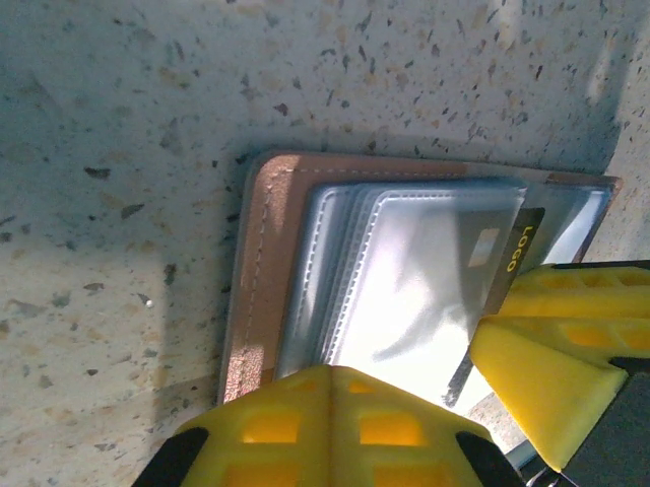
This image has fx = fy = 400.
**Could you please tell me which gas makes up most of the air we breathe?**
Nitrogen

**What depth would a depth sensor at the camera report for the tan card holder at <266, 264>?**
3.0 in.

**What's the depth to the spot at <335, 208>?**
3.0 in.

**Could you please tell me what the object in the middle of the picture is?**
It is a brown card holder with clear plastic sleeves.

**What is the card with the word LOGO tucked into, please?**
A clear plastic sleeve

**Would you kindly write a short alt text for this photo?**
Yellow gripper fingers reach toward an open card holder on a speckled surface.

**quick q: the spot at <573, 429> under 2 in from the cam? Yes or no?**
No.

